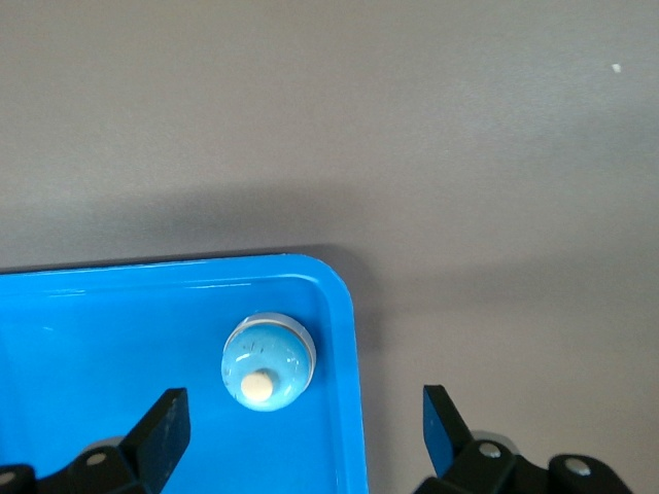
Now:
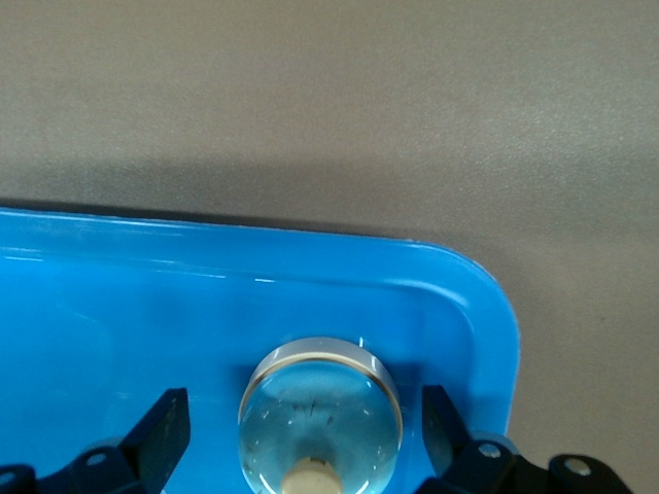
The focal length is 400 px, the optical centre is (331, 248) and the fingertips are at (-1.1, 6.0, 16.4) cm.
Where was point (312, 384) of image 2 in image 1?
[253, 335]
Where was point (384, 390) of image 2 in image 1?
[294, 332]
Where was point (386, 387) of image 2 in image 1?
[295, 331]
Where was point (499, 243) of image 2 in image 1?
[349, 245]
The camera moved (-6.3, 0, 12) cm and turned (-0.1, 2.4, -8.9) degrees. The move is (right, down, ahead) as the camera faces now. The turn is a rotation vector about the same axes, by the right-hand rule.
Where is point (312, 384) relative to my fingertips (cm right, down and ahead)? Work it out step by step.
In image 1: (253, 335)
Lens distortion: small
Corrected for the turn = (253, 335) rotated by (0.1, -2.4, 8.9) degrees = (223, 321)
Parallax in x = 223 - 312 = -89 px
Pixels from centre = 223 - 331 = -108 px
Depth = (focal length * move right - pixels from centre * move ahead) / parallax = (400 * (-6.3) - (-108) * 12) / (-89) = (-2520 - (-1296)) / (-89) = -1224 / (-89) = 13.8 cm
Right of the camera = (x - centre x) * depth / focal length = (312 - 331) * 13.8 / 400 = -0.7 cm
Down from the camera = (y - centre y) * depth / focal length = (384 - 248) * 13.8 / 400 = 4.7 cm
From the fingertips = (right, down, depth) - fingertips = (-0.7, 4.7, 13.8) - (-1.1, 6.0, 16.4) = (0.4, -1.3, -2.6) cm
If I closed now, would that point be between the fingertips? maybe
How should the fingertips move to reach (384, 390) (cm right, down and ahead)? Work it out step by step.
In image 1: (294, 332)
Lens distortion: small
Corrected for the turn = (294, 332) rotated by (0.1, -2.4, 8.9) degrees = (265, 324)
Parallax in x = 265 - 384 = -119 px
Pixels from centre = 265 - 331 = -66 px
Depth = (focal length * move right - pixels from centre * move ahead) / parallax = (400 * (-6.3) - (-66) * 12) / (-119) = (-2520 - (-792)) / (-119) = -1728 / (-119) = 14.5 cm
Right of the camera = (x - centre x) * depth / focal length = (384 - 331) * 14.5 / 400 = 1.9 cm
Down from the camera = (y - centre y) * depth / focal length = (390 - 248) * 14.5 / 400 = 5.1 cm
From the fingertips = (right, down, depth) - fingertips = (1.9, 5.1, 14.5) - (-1.1, 6.0, 16.4) = (3.0, -0.9, -1.9) cm
If I closed now, would that point be between the fingertips? maybe
